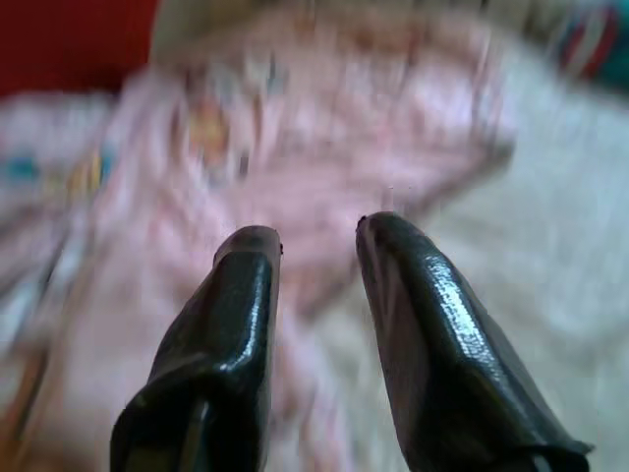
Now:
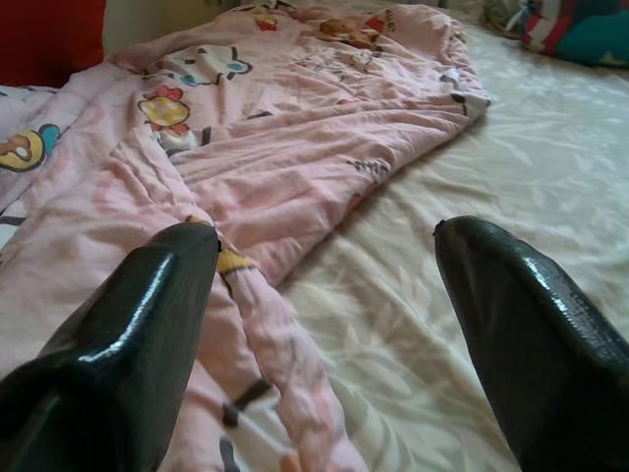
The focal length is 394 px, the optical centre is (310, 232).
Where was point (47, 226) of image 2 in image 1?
[108, 266]
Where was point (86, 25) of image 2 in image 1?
[138, 31]
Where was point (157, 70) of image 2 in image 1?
[200, 77]
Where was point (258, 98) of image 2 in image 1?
[293, 118]
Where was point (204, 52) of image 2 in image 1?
[245, 59]
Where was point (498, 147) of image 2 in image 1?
[518, 186]
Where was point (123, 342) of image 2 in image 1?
on the gripper
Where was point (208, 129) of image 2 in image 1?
[246, 153]
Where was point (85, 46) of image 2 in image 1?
[134, 50]
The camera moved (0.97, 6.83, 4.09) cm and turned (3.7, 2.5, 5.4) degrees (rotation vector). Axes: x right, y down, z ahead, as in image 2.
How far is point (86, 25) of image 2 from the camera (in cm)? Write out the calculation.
In image 1: (138, 31)
Lens distortion: small
With the camera's turn undone = (138, 31) rotated by (-3.7, -2.5, -5.4) degrees = (106, 76)
Disparity in y = 76 - 25 = 51 px
Pixels from centre = 76 - 232 = -156 px
Depth = (focal length × move down - pixels from centre × move ahead) / disparity = (394 × 6.83 - (-156) × 4.09) / 51 = (2691.02 - (-638.04)) / 51 = 3329.06 / 51 = 65.3 cm
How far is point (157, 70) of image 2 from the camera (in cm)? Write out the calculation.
In image 1: (200, 77)
Lens distortion: small
With the camera's turn undone = (200, 77) rotated by (-3.7, -2.5, -5.4) degrees = (171, 115)
Disparity in y = 115 - 70 = 45 px
Pixels from centre = 115 - 232 = -117 px
Depth = (focal length × move down - pixels from centre × move ahead) / disparity = (394 × 6.83 - (-117) × 4.09) / 45 = (2691.02 - (-478.53)) / 45 = 3169.55 / 45 = 70.4 cm
